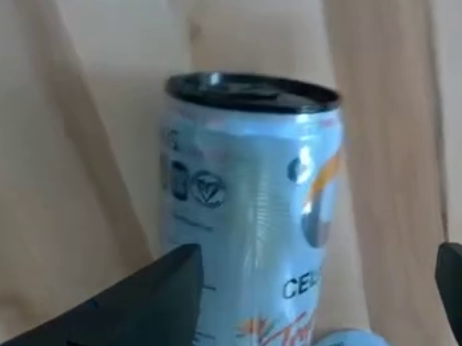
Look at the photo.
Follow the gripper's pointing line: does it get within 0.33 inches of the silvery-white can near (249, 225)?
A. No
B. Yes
A.
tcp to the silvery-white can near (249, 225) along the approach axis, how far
1.2 centimetres.
